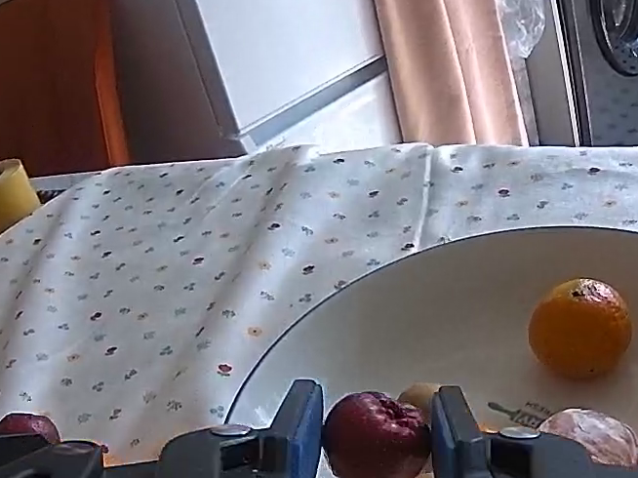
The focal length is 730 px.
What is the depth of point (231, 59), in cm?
104.1
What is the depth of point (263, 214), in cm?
46.7
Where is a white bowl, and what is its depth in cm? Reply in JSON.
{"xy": [444, 313], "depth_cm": 30.4}
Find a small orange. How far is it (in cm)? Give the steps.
Location: (579, 327)
Endpoints: (545, 365), (618, 292)
Size in pixels = √((618 − 545)² + (365 − 292)²) = 103 px
True size ≈ 3.9 cm
Depth = focal length × true size ÷ size in pixels = 730 × 3.9 ÷ 103 = 27.6 cm
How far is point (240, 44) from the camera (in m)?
1.04
